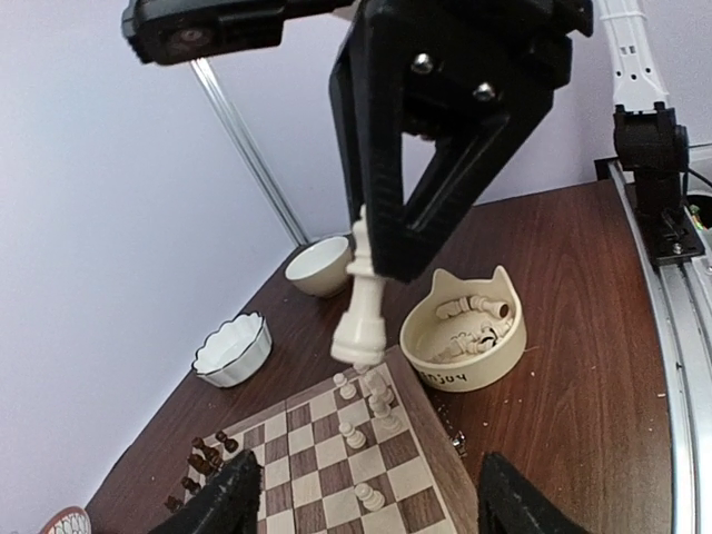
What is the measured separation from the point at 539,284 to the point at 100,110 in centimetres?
80.4

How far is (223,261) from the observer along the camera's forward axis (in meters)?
0.766

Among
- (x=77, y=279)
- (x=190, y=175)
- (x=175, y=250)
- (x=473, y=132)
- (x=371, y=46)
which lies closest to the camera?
(x=371, y=46)

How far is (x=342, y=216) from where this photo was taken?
0.877 m

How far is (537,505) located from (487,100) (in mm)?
108

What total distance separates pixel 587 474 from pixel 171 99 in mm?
930

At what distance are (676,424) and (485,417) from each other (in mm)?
163

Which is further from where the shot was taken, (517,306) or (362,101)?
(517,306)

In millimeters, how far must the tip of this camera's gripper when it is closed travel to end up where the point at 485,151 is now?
100

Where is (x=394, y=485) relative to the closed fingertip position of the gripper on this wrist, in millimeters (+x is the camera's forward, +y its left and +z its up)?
(164, -20, -106)

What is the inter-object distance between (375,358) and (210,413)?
0.460m

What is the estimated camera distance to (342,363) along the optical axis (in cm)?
45.5

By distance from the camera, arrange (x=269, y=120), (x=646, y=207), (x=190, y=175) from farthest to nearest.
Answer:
(x=269, y=120) → (x=190, y=175) → (x=646, y=207)

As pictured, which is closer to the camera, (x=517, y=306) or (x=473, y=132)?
(x=473, y=132)

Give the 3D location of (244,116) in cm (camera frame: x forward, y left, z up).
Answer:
(80.9, 29.4, 38.8)

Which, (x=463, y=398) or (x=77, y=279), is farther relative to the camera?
(x=77, y=279)

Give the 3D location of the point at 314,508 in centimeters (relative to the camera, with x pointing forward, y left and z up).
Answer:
(26.6, 4.3, -18.9)

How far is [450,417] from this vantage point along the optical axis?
317 millimetres

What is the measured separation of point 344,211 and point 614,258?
0.616 metres

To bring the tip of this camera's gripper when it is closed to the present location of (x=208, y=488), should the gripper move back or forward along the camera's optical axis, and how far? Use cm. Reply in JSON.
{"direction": "back", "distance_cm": 2.4}

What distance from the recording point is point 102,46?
21.51 inches

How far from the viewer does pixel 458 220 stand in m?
0.115

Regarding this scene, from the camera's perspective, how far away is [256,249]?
84.6 cm

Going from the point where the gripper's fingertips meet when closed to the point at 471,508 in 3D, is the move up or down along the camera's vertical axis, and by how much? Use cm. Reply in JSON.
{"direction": "down", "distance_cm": 10.3}

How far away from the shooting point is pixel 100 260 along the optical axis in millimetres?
546

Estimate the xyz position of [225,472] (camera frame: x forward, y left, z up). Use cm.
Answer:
(7.7, 3.4, -4.6)

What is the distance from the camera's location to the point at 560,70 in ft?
0.315
